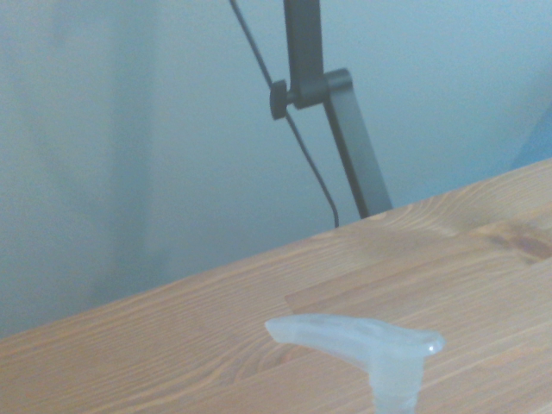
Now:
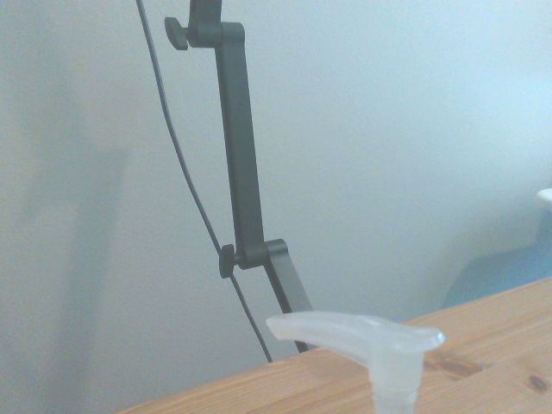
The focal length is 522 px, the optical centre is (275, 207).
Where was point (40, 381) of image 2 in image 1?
[104, 205]
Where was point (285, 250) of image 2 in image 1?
[348, 84]
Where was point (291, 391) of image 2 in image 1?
[337, 271]
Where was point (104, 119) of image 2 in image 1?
out of view
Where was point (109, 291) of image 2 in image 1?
[161, 121]
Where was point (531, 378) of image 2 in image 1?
out of view
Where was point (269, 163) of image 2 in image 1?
out of view
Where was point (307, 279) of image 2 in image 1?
[377, 103]
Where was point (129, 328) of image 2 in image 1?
[186, 156]
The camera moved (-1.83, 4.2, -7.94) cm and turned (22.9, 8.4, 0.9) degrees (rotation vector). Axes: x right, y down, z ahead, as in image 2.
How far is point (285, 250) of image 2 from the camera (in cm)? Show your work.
In image 1: (348, 84)
Lens distortion: small
Corrected for the turn = (348, 84) rotated by (-22.9, -8.4, -0.9) degrees = (269, 296)
Disparity in y = 296 − 250 = 46 px
Pixels from centre = 296 − 207 = 89 px
Depth = (focal length × move down − pixels from centre × move ahead) / disparity = (522 × 4.2 − 89 × (-7.94)) / 46 = (2192.4 − (-706.66)) / 46 = 2899.06 / 46 = 63.0 cm
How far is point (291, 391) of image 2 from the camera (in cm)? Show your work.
In image 1: (337, 271)
Lens distortion: small
Corrected for the turn = (337, 271) rotated by (-22.9, -8.4, -0.9) degrees = (265, 505)
Disparity in y = 505 − 391 = 114 px
Pixels from centre = 505 − 207 = 298 px
Depth = (focal length × move down − pixels from centre × move ahead) / disparity = (522 × 4.2 − 298 × (-7.94)) / 114 = (2192.4 − (-2366.12)) / 114 = 4558.52 / 114 = 40.0 cm
